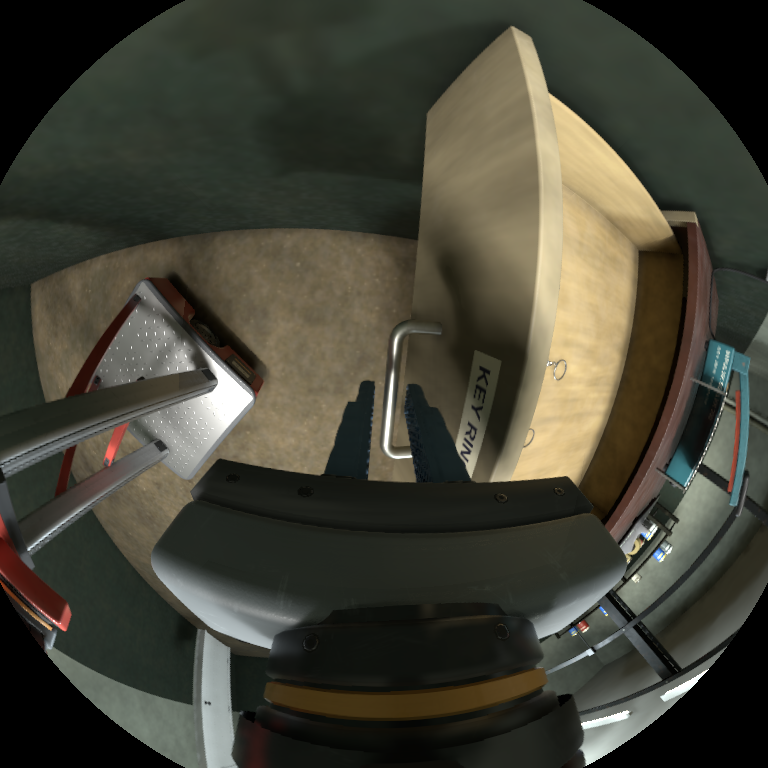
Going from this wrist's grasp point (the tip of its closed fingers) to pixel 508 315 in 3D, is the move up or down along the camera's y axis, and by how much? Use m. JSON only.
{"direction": "up", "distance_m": 0.045}

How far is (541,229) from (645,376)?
48.5cm

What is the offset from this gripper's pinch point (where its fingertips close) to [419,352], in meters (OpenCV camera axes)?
(0.027, -0.038, 0.026)

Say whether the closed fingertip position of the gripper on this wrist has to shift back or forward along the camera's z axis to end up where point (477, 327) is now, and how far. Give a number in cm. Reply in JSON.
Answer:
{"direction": "back", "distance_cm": 6.1}

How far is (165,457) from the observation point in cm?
70.4

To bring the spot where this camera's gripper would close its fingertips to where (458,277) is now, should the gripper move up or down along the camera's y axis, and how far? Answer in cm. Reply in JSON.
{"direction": "up", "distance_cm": 8.3}

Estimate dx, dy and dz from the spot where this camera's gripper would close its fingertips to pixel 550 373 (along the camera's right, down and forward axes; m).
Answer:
(0.220, -0.024, 0.094)

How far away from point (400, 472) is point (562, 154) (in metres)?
0.41

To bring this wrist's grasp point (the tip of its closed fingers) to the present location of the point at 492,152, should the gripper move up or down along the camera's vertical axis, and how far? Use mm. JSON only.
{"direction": "up", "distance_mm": 152}

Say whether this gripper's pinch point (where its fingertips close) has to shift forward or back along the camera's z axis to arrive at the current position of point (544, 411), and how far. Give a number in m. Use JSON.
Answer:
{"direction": "forward", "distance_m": 0.115}

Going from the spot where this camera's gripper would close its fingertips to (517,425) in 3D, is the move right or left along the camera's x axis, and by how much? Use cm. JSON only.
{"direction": "right", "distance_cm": 6.5}

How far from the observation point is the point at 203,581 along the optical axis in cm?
3.4

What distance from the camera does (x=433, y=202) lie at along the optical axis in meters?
0.19

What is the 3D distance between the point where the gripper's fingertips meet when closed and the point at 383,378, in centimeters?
85.4

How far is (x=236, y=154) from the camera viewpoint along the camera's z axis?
0.25m

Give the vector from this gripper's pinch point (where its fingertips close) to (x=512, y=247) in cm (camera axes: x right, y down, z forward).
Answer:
(6.1, -8.0, -9.8)

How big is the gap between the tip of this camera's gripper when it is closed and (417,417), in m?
0.06

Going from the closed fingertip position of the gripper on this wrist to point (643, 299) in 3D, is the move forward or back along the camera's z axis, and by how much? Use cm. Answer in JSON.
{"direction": "forward", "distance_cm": 9.6}

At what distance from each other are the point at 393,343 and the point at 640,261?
54.9 cm

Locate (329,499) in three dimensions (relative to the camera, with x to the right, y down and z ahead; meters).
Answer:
(-0.015, 0.032, 0.066)
